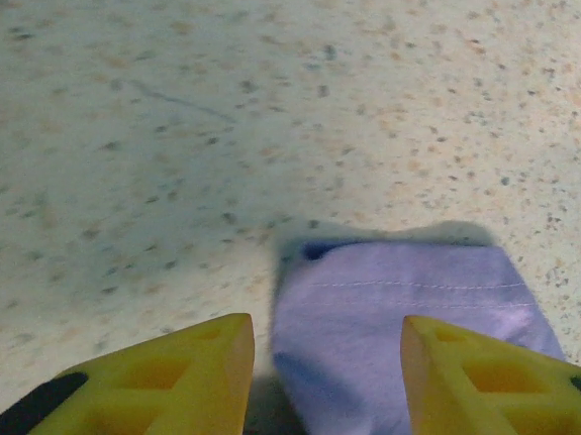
- the lavender cloth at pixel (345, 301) depth estimate: 12.6 cm
- sideways alignment to the lavender cloth: 0.6 cm right
